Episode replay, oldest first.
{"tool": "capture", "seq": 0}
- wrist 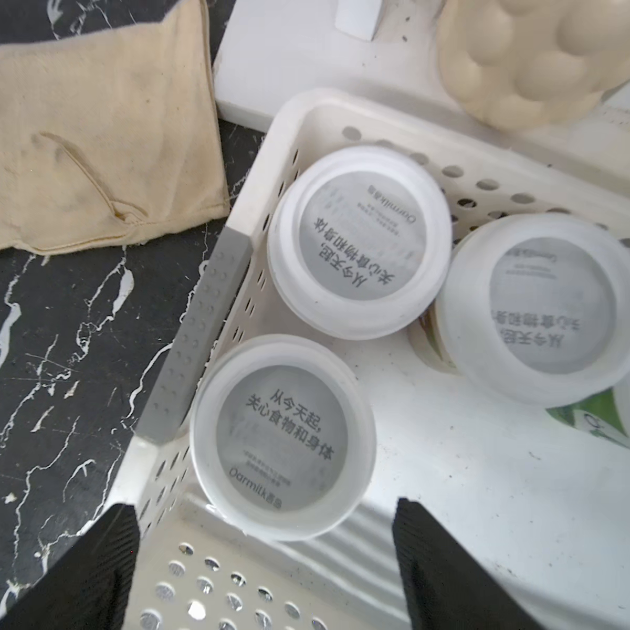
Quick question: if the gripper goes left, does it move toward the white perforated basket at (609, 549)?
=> No.
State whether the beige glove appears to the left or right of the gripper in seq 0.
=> Left.
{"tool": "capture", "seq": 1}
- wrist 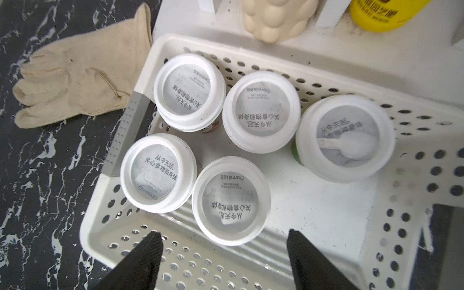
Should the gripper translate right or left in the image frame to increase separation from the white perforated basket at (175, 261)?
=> Right.
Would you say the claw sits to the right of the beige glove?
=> Yes.
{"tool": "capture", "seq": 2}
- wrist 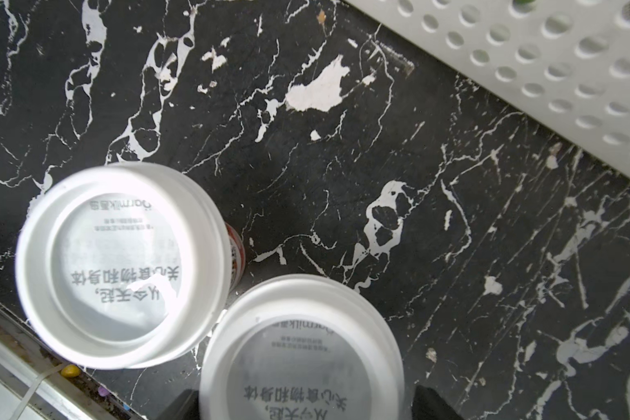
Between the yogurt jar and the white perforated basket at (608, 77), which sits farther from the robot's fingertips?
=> The white perforated basket.
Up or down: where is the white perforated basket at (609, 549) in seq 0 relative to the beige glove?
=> Down.
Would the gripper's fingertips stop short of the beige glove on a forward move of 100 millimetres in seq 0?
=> Yes.
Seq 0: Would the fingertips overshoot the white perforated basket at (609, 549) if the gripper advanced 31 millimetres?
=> No.
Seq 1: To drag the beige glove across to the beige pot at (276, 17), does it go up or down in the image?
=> Up.
